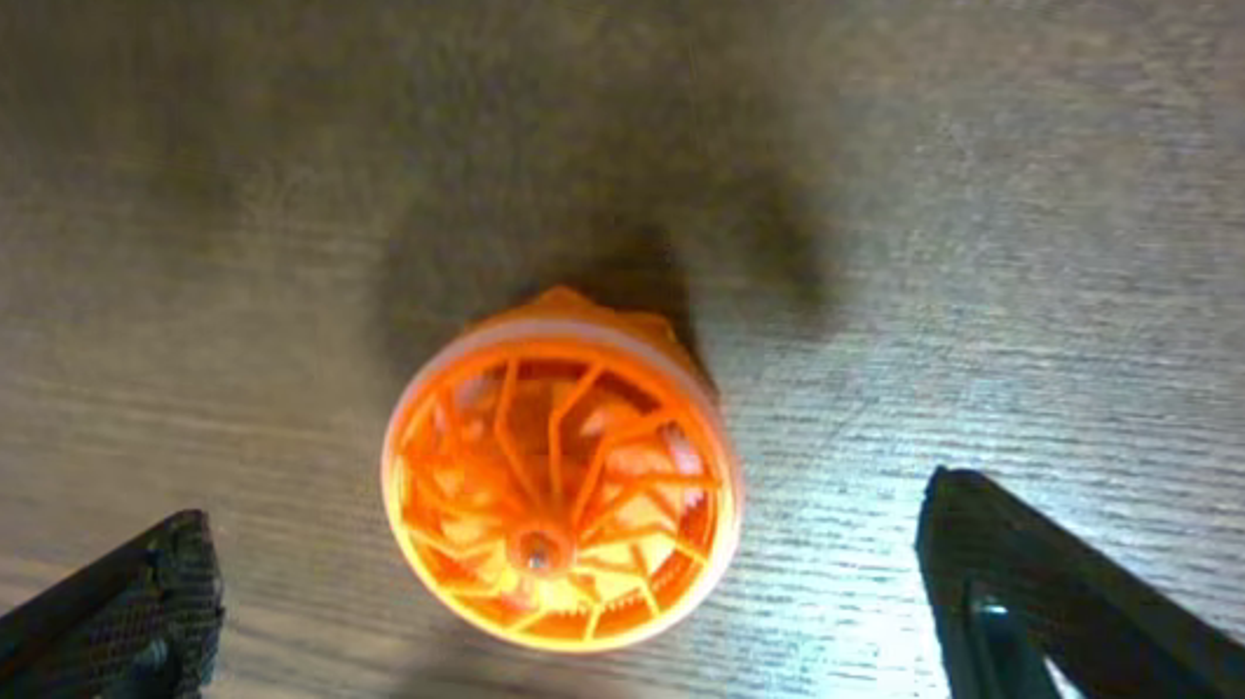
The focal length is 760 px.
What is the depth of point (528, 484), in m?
0.10
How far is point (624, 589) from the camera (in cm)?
10.7
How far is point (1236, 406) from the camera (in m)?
0.11
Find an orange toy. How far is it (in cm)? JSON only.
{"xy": [563, 474], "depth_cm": 10.4}
